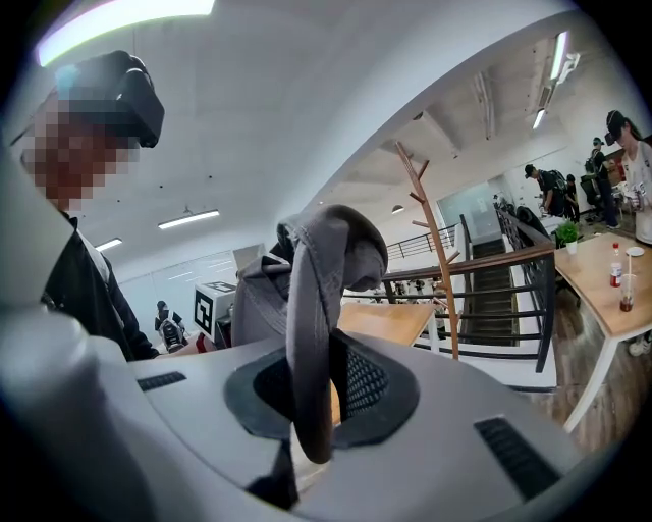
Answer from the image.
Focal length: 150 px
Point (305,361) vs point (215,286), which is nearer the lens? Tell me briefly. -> Point (305,361) is closer to the camera.
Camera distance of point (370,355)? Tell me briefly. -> The camera is 70 mm from point (370,355).
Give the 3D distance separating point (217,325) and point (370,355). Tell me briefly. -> Approximately 186 mm.
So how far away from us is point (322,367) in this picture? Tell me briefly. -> Point (322,367) sits about 80 mm away.
